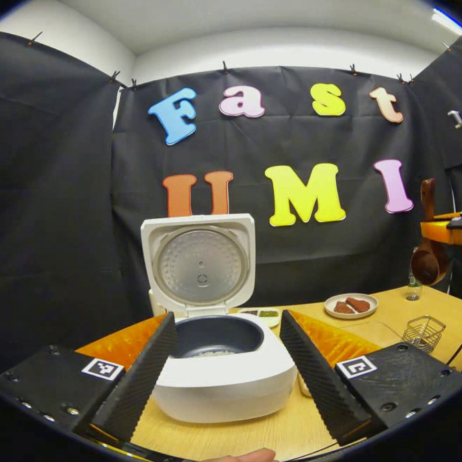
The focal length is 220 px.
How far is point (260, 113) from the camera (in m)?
0.962
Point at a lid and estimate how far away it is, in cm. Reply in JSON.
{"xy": [198, 248], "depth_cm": 42.5}
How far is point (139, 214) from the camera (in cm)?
95.0
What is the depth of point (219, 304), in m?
0.444
